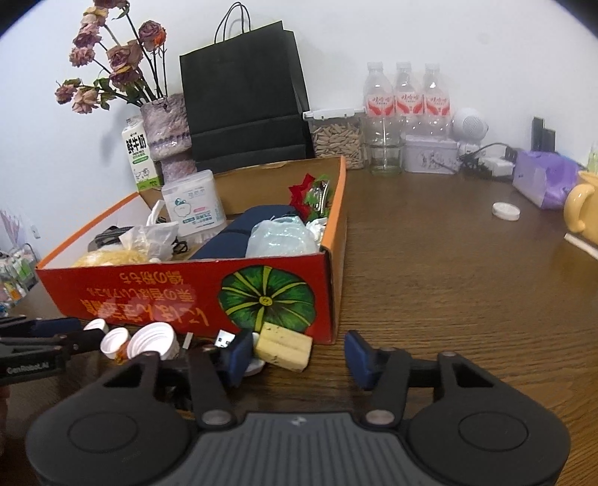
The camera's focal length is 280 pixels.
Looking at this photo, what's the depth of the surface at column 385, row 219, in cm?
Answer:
About 32.2 centimetres.
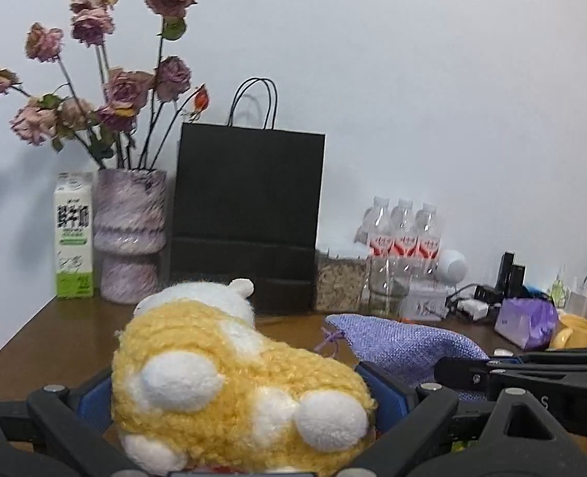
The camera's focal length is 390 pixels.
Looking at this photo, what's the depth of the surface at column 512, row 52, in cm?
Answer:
About 84.9 centimetres.
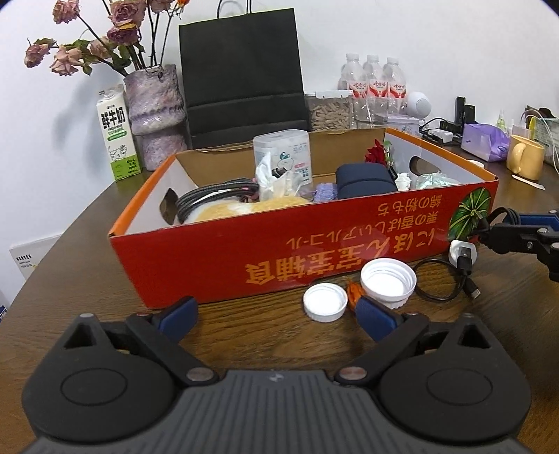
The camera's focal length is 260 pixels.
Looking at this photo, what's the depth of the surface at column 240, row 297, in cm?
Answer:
About 19.5 centimetres.
